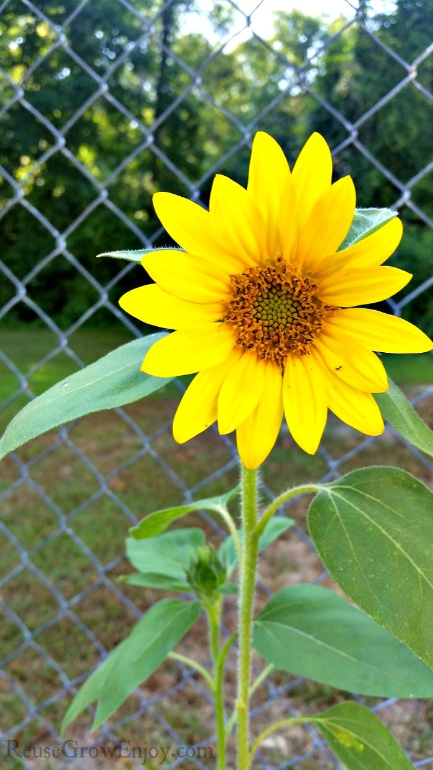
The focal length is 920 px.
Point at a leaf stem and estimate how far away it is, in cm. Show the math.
Pixel: (284, 501)
Edges: (256, 528), (318, 483)
Size in the image = sqrt((318 - 256)**2 + (528 - 483)**2) = 77 px
Physical size ~ 3.9 cm
Depth = focal length * physical size / size in the image = 920 * 3.9 / 77 = 46.6 cm
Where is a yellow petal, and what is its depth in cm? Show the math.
Pixel: (268, 185)
Edges: (262, 131), (273, 255)
Size in the image = sqrt((273 - 262)**2 + (255 - 131)**2) = 124 px
Physical size ~ 5.4 cm
Depth = focal length * physical size / size in the image = 920 * 5.4 / 124 = 40.1 cm
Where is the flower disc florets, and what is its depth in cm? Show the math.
Pixel: (275, 311)
Edges: (240, 272), (307, 352)
Size in the image = sqrt((307 - 240)**2 + (352 - 272)**2) = 104 px
Physical size ~ 4.8 cm
Depth = focal length * physical size / size in the image = 920 * 4.8 / 104 = 42.5 cm
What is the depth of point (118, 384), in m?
0.431
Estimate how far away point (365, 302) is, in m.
0.409
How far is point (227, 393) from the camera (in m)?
0.415
